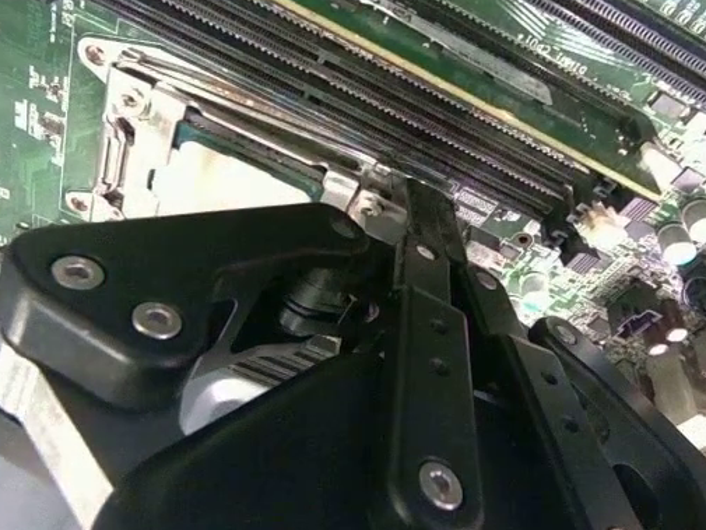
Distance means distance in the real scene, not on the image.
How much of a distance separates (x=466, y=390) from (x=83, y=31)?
131mm

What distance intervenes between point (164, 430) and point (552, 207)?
0.11 m

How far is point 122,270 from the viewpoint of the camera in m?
0.08

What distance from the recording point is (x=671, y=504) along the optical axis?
86 millimetres

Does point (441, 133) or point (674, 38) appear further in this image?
point (441, 133)

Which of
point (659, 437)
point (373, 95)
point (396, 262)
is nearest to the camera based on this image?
point (659, 437)

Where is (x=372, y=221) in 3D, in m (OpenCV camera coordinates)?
(0.005, -0.011, 0.143)

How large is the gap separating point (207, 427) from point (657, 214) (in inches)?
5.20

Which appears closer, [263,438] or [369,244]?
[263,438]

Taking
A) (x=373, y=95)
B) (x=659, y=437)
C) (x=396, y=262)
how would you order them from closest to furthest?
(x=659, y=437)
(x=396, y=262)
(x=373, y=95)

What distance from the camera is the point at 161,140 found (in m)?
0.15

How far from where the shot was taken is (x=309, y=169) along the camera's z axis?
15.4cm

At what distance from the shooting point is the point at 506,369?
0.09 m

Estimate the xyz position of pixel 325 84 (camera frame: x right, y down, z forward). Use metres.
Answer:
(-0.007, -0.045, 0.138)

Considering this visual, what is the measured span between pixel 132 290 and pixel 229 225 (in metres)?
0.03

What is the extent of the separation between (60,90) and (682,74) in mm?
158

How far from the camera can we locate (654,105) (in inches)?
4.93

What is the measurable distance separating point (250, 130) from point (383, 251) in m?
0.05

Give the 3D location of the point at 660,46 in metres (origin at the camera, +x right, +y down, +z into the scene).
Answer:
(0.063, -0.045, 0.107)

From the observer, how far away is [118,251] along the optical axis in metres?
0.08

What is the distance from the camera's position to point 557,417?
82mm

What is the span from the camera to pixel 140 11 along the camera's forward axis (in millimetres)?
133

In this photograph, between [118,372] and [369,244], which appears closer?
[118,372]
